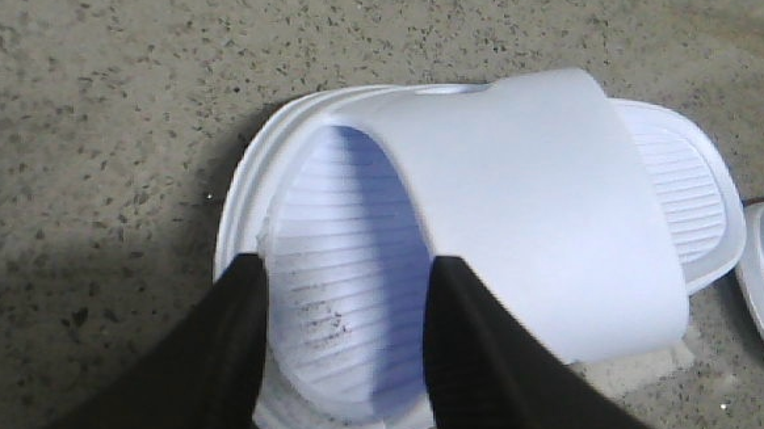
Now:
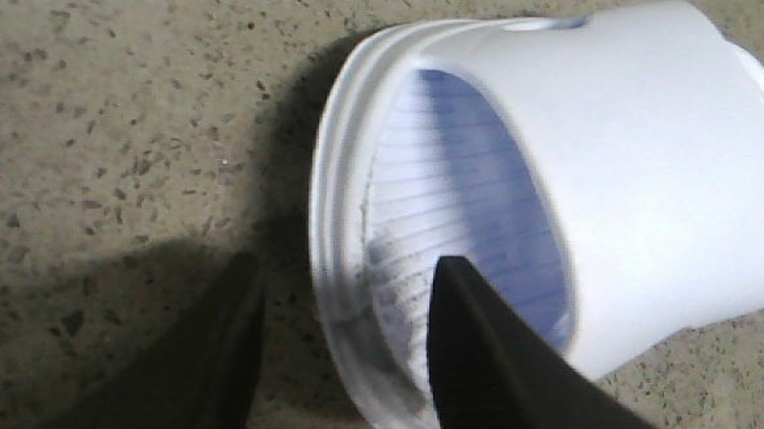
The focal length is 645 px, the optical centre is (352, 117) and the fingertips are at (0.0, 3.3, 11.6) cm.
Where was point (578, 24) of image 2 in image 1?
[484, 89]
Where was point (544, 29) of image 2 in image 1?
[453, 93]
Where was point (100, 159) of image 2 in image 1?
[109, 190]
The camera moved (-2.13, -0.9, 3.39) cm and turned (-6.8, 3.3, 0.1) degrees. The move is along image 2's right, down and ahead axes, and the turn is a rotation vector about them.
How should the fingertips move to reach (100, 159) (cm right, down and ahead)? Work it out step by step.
In image 1: (109, 190)
Lens distortion: small
Corrected for the turn = (109, 190) rotated by (6.8, -3.3, -0.1) degrees = (67, 114)
Disparity in y = 114 - 159 = -45 px
Pixels from centre = 114 - 117 = -3 px
Depth = (focal length · move down - pixels from centre · move ahead) / disparity = (645 · (-0.9) - (-3) · 3.39) / (-45) = (-580.5 - (-10.17)) / (-45) = -570.33 / (-45) = 12.7 cm
Right of the camera = (x - centre x) · depth / focal length = (100 - 352) · 12.7 / 645 = -5.0 cm
Down from the camera = (y - centre y) · depth / focal length = (159 - 117) · 12.7 / 645 = 0.8 cm
From the fingertips = (right, down, depth) - fingertips = (-5.0, 0.8, 12.7) - (0.0, 3.3, 11.6) = (-5.0, -2.5, 1.1) cm
Would the fingertips close on that exact spot? no
